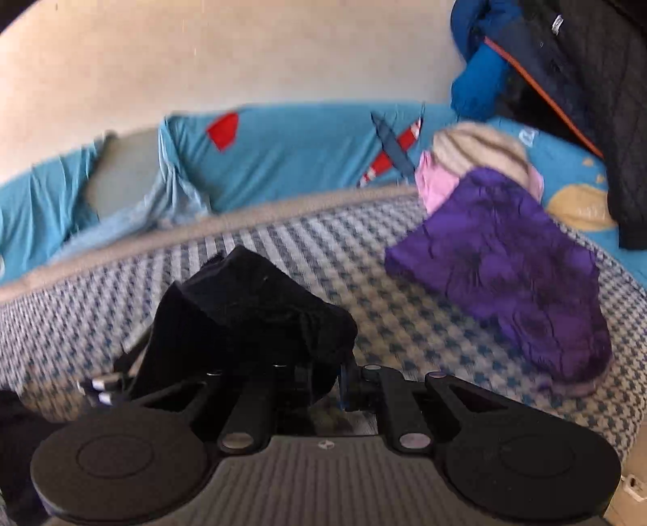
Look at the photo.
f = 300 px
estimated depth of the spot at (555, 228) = 0.316 m.
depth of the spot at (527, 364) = 0.233 m.
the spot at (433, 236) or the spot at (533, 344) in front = The spot at (533, 344).
